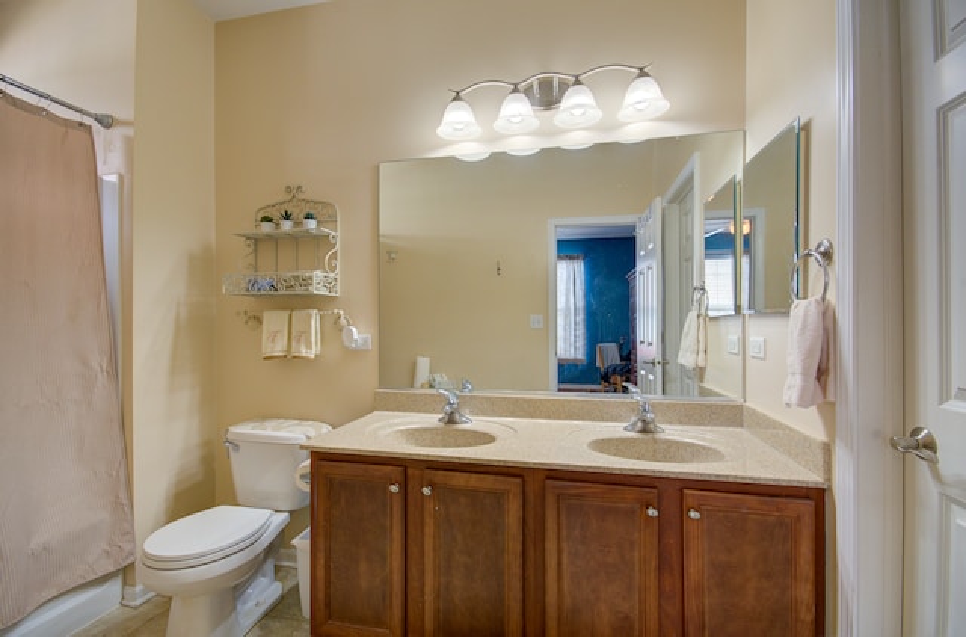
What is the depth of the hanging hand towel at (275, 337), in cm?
202.0
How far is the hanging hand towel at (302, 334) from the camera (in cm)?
200.4
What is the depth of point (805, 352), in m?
1.132
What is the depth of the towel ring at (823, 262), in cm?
116.4
